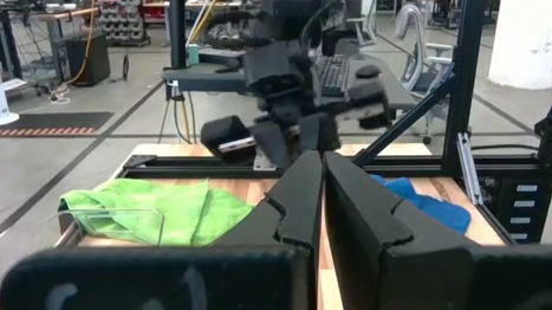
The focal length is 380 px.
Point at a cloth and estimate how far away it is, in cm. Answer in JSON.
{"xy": [450, 211], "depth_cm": 64.2}
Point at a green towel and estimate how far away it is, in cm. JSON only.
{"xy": [197, 211], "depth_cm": 66.0}
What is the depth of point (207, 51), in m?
1.164
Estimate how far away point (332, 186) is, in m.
0.087
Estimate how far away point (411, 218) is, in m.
0.066
